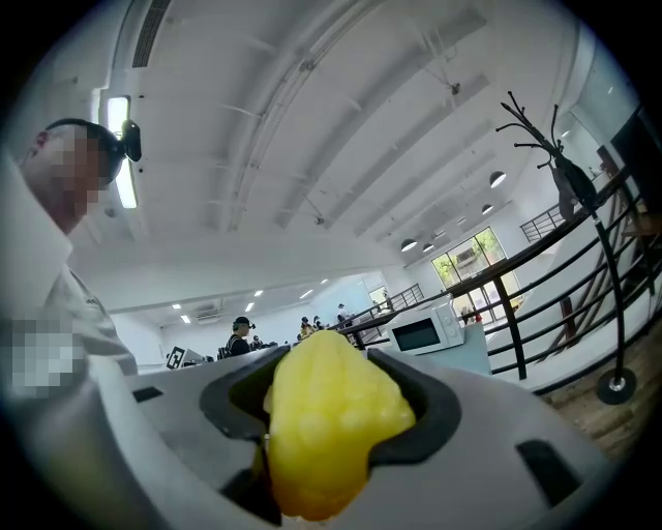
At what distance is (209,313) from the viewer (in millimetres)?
5398

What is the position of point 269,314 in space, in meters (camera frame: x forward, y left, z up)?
(6.681, 2.762, -2.099)

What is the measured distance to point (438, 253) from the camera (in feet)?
22.043

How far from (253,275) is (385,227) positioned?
4943 mm

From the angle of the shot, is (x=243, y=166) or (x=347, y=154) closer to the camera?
(x=243, y=166)

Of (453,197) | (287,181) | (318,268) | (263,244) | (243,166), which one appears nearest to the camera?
(243,166)

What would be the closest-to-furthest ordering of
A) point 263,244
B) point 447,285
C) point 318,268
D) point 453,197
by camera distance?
1. point 263,244
2. point 318,268
3. point 453,197
4. point 447,285

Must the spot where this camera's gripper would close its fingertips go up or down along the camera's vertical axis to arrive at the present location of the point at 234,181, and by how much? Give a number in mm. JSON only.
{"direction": "up", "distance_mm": 1276}

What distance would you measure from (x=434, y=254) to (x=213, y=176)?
8482 millimetres

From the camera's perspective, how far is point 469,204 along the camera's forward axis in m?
5.098

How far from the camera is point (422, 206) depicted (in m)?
5.068

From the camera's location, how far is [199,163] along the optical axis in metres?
1.452

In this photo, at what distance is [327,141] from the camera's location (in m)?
2.178

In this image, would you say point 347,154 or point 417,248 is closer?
point 347,154

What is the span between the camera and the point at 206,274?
226.8 cm

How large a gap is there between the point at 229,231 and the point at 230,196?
862 mm

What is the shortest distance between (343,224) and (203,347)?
23.060ft

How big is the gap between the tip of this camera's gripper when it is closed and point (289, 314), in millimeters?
7614

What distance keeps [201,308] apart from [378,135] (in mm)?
7808

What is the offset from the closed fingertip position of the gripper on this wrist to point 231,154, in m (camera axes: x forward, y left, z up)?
(1.493, 1.310, 1.560)

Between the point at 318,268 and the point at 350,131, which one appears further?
the point at 318,268

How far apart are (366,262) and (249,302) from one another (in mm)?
4756

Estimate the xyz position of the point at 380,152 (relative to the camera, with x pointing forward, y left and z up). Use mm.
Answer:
(2810, -1065, 2466)

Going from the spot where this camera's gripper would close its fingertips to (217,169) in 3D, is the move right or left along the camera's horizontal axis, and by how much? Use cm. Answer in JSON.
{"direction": "left", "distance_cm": 158.6}

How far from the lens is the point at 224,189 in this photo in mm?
1981

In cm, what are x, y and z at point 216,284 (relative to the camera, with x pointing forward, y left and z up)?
(233.0, 194.8, -27.6)

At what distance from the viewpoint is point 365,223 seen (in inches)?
204.87
